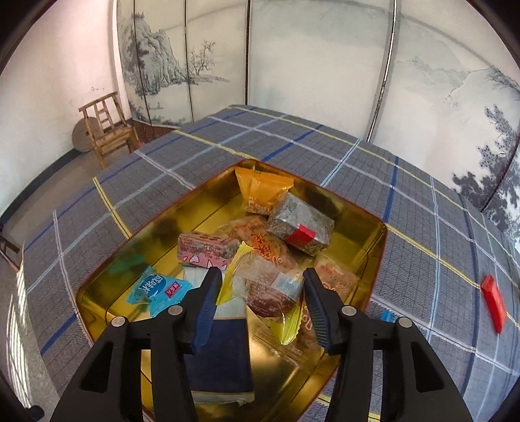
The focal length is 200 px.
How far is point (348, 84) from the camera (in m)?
0.465
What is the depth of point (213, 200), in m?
0.219
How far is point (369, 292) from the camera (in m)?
0.121
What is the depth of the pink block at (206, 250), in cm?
17.1
